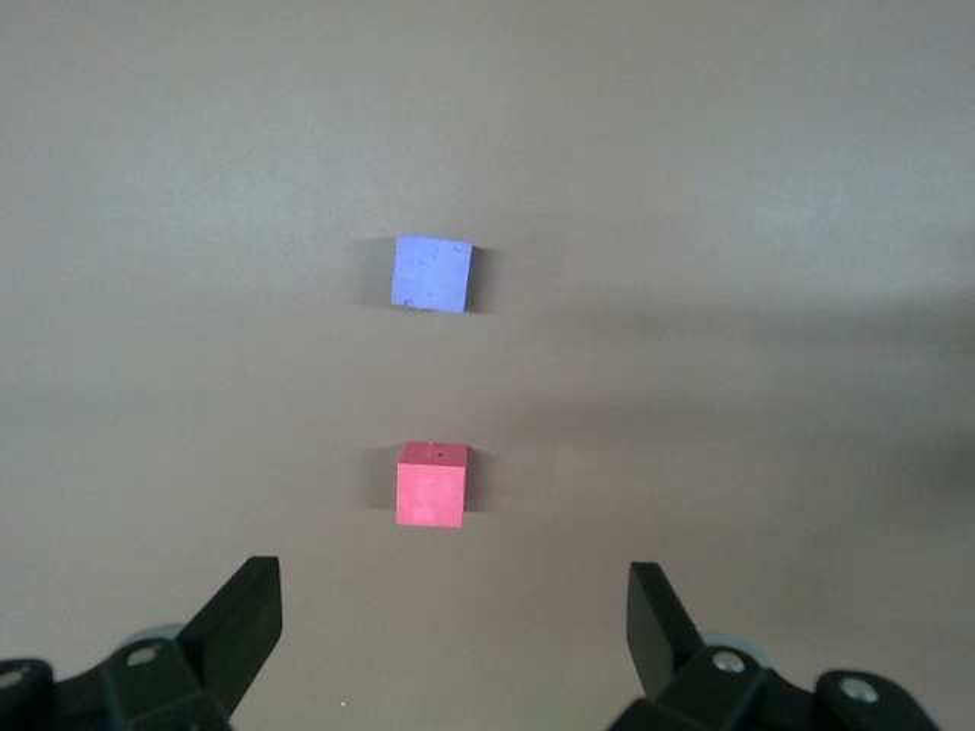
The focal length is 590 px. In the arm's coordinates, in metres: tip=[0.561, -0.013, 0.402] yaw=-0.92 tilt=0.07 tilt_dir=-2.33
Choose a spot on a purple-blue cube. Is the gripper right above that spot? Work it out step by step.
Purple-blue cube: pixel (433, 273)
Going straight down, the gripper lands at: (477, 371)
Offset right in the image: about -0.033 m
Offset up in the image: about 0.092 m
Image right, in the arm's axes = (cos(yaw), sin(yaw)) = (cos(-0.92), sin(-0.92)) = (0.606, -0.796)
Image up, in the arm's axes = (-sin(yaw), cos(yaw)) = (0.796, 0.606)
Move = offset right * image right + offset up * image up = -0.033 * (0.606, -0.796) + 0.092 * (0.796, 0.606) = (0.053, 0.082) m
New position = tip + move = (0.561, -0.013) + (0.053, 0.082) = (0.614, 0.069) m
Length of the move = sqrt(0.053^2 + 0.082^2) = 0.098 m
Lined up (within 0.02 m)? 0.098 >= 0.02, so no
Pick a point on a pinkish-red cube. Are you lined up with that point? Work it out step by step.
Pinkish-red cube: pixel (433, 485)
Going straight down, the gripper lands at: (477, 371)
Offset right in the image: about -0.041 m
Offset up in the image: about -0.095 m
Image right, in the arm's axes = (cos(yaw), sin(yaw)) = (cos(-0.92), sin(-0.92)) = (0.606, -0.796)
Image up, in the arm's axes = (-sin(yaw), cos(yaw)) = (0.796, 0.606)
Move = offset right * image right + offset up * image up = -0.041 * (0.606, -0.796) + (-0.095) * (0.796, 0.606) = (-0.100, -0.025) m
New position = tip + move = (0.561, -0.013) + (-0.100, -0.025) = (0.461, -0.038) m
Length of the move = sqrt((-0.100)^2 + (-0.025)^2) = 0.103 m
Lined up (within 0.02 m)? 0.103 >= 0.02, so no
